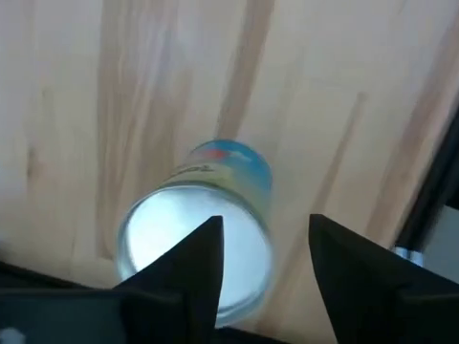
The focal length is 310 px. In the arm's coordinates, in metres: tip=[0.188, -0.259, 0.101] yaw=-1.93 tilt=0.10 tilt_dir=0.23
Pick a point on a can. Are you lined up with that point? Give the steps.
Can: pixel (218, 185)
Going straight down, the gripper lands at: (263, 196)
Error right in the image ≈ -0.019 m
Error up in the image ≈ 0.009 m
Image right, in the arm's axes = (cos(yaw), sin(yaw)) = (cos(-1.93), sin(-1.93)) = (-0.352, -0.936)
Image up, in the arm's axes = (-sin(yaw), cos(yaw)) = (0.936, -0.352)
Move = error right × image right + error up × image up = -0.019 × (-0.352, -0.936) + 0.009 × (0.936, -0.352) = (0.015, 0.015) m
New position = tip + move = (0.188, -0.259) + (0.015, 0.015) = (0.203, -0.244) m
Length of the move = √(0.015² + 0.015²) = 0.021 m
Lined up (within 0.02 m)? 0.021 ≥ 0.02, so no
